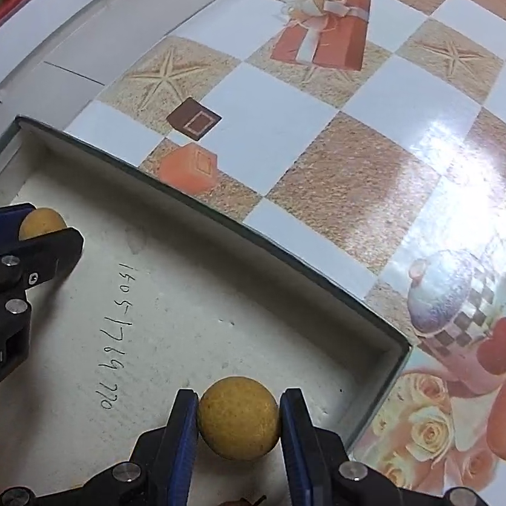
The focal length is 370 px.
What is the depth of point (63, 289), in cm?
16.2
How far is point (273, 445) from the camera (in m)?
0.109
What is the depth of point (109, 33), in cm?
98.9
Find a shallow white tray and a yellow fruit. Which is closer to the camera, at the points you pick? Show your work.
Shallow white tray: pixel (217, 300), depth: about 15.2 cm
Yellow fruit: pixel (238, 417), depth: about 10.5 cm
Comparison: 10.5 < 15.2
Closer to the camera: yellow fruit
